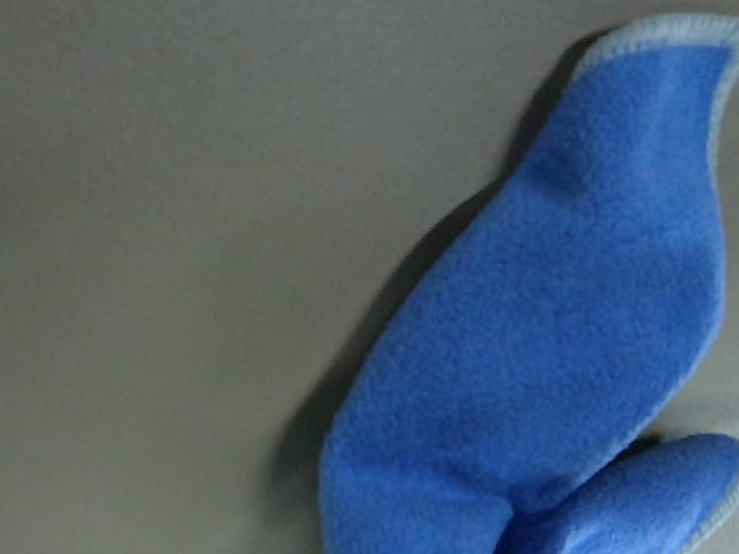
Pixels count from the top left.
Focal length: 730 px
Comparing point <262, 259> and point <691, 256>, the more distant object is point <691, 256>.
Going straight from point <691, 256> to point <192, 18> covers 12 centimetres.
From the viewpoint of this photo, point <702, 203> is 17 centimetres away.
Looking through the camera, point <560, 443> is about 16 centimetres away.
